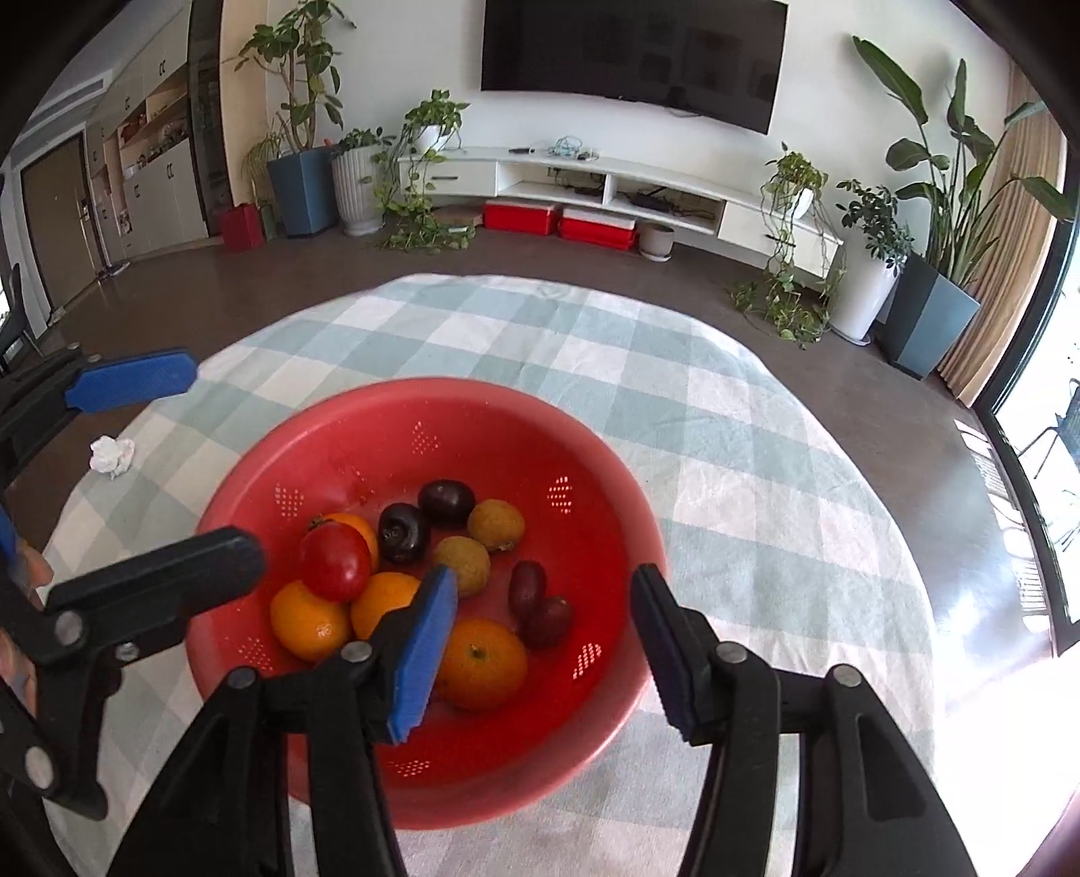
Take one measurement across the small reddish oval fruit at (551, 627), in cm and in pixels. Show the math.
Physical size ~ 1.7 cm
Edges: (532, 611), (563, 638)
Apparent size = sqrt((563 - 532)**2 + (638 - 611)**2) = 41 px
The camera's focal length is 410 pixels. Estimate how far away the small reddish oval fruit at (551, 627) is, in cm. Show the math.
Depth = focal length * physical size / apparent size = 410 * 1.7 / 41 = 17.0 cm
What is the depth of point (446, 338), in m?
0.327
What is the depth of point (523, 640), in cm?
16.7
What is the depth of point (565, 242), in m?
1.735
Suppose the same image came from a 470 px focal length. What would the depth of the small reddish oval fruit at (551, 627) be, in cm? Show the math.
Depth = focal length * physical size / apparent size = 470 * 1.7 / 41 = 19.5 cm
